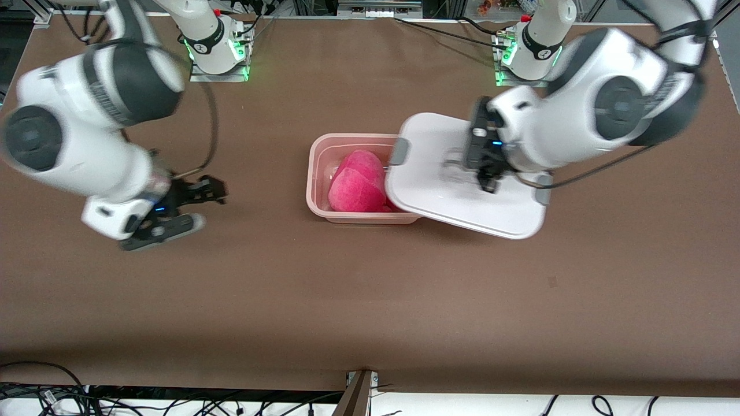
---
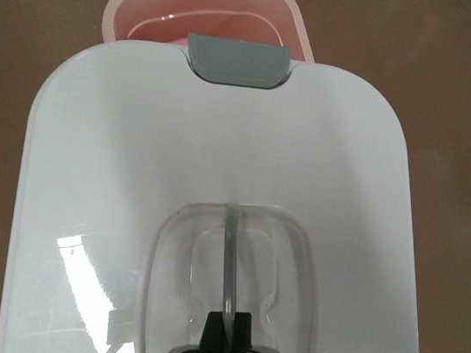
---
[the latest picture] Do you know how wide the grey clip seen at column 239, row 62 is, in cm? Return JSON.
{"estimate_cm": 2.8}
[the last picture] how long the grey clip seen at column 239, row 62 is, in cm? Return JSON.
{"estimate_cm": 6.3}
